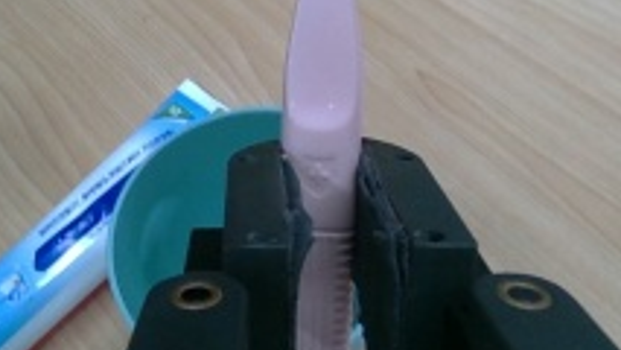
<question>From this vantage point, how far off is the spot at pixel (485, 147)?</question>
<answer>about 12.3 inches</answer>
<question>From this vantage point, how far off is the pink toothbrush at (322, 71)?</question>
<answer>about 3.3 inches</answer>
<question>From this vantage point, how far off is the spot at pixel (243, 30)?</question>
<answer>about 14.2 inches</answer>
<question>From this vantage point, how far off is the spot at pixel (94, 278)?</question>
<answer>about 10.6 inches</answer>
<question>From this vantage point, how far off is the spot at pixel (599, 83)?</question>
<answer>about 12.9 inches</answer>
